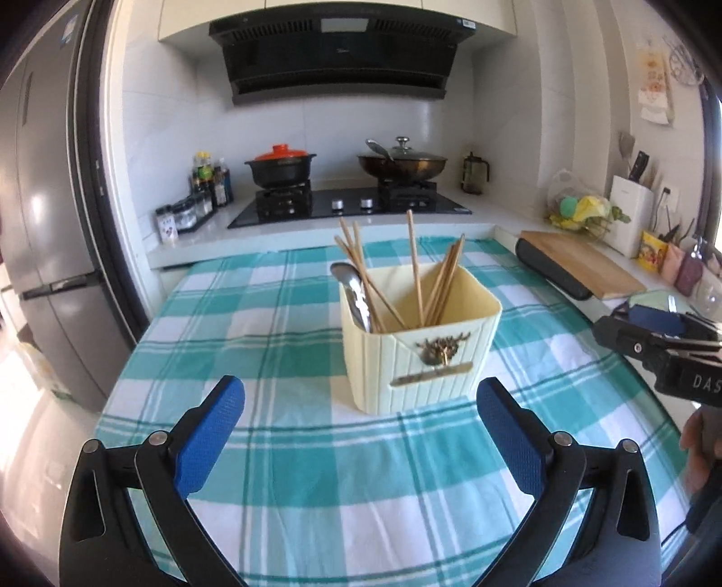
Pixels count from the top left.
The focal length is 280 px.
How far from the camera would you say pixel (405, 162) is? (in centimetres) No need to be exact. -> 78 cm
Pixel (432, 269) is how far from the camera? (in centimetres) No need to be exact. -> 36 cm
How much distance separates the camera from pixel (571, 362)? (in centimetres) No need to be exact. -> 34 cm
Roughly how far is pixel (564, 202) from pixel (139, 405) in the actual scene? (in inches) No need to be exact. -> 45 in
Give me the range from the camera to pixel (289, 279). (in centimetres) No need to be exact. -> 58 cm
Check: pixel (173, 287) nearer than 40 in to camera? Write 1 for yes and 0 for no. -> 1
